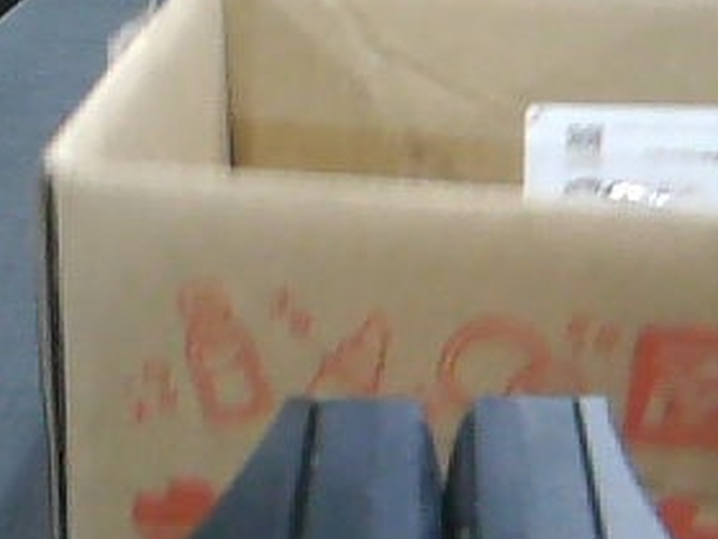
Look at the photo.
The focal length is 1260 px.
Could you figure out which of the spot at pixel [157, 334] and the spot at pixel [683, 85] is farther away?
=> the spot at pixel [683, 85]
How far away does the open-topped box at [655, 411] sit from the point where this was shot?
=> around 0.217 m
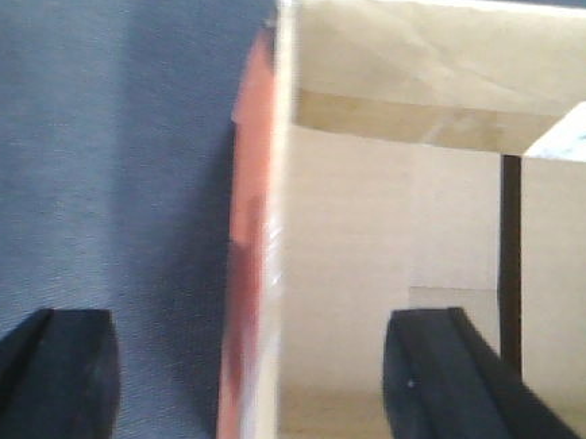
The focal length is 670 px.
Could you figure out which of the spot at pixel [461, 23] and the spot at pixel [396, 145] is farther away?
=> the spot at pixel [396, 145]
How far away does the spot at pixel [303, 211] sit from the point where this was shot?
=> around 0.302 m
